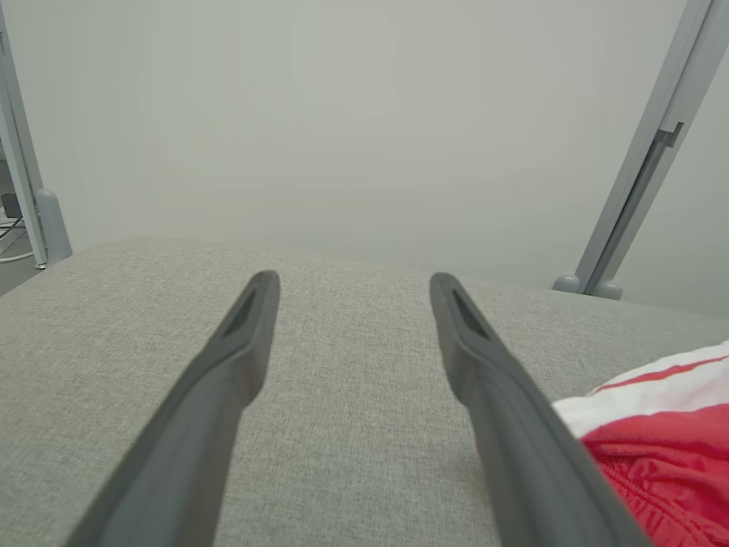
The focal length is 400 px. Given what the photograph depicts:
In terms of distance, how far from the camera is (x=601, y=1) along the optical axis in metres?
0.471

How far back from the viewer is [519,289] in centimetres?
38.0

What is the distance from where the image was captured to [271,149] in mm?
638

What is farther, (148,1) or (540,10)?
(148,1)

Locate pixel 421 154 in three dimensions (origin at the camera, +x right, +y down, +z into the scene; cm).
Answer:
(8.8, -18.4, 60.4)

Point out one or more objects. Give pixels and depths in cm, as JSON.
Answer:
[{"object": "shorts", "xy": [724, 457], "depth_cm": 18.2}]

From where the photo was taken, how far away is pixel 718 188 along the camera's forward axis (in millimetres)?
562

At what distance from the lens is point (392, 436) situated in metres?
0.216

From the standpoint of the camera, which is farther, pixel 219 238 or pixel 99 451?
pixel 219 238

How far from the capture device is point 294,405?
0.746 feet

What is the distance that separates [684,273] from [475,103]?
0.449 m

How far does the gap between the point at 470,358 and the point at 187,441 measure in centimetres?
5.2

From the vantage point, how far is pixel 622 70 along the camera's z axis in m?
0.506

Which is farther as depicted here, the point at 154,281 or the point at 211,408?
the point at 154,281

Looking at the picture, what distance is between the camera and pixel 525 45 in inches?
20.08

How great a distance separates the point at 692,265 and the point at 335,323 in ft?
2.125

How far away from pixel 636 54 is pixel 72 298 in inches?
27.01

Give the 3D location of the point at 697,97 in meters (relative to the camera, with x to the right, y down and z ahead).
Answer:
(0.453, -0.238, 0.509)
